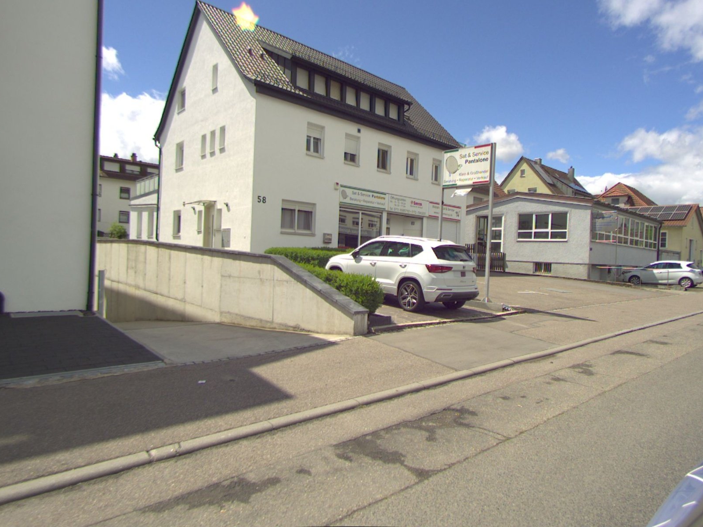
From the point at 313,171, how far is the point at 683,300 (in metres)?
14.9

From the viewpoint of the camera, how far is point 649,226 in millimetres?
35035

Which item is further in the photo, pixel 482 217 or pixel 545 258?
pixel 482 217

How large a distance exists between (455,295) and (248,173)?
1071 centimetres

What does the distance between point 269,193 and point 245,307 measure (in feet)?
25.6

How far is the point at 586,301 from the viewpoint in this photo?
13.6m

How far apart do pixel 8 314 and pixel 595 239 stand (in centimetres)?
2713

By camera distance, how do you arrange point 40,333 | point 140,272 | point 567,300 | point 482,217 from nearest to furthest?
point 40,333
point 567,300
point 140,272
point 482,217

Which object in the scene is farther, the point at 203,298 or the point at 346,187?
the point at 346,187

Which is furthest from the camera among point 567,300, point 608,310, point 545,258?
point 545,258

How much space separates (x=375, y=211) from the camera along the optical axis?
21376mm

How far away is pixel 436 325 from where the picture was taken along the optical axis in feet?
27.4

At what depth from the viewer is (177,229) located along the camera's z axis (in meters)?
23.4

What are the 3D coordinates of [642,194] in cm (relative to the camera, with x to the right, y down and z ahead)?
(3923, -897, 5888)

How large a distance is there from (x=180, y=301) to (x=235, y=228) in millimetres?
4889

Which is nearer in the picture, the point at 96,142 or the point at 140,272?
the point at 96,142

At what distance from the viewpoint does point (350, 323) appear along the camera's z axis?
7.49 meters

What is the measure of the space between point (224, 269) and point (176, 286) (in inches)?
139

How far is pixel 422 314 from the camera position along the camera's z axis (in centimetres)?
925

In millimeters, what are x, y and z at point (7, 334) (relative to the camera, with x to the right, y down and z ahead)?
(-5157, 1020, 6528)

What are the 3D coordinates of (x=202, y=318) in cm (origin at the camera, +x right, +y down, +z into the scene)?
(-419, 148, 1227)

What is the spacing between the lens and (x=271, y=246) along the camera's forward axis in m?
17.4

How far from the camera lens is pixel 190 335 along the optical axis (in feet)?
27.3
